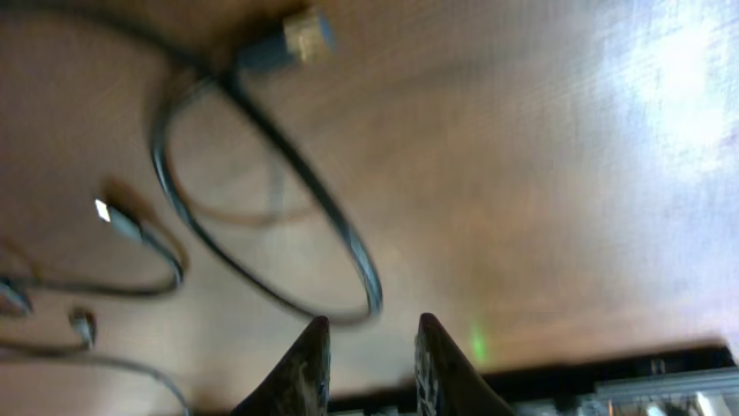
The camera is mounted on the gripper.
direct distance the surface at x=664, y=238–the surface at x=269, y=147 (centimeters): 20.9
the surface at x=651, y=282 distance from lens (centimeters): 23.0
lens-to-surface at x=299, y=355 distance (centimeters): 7.3
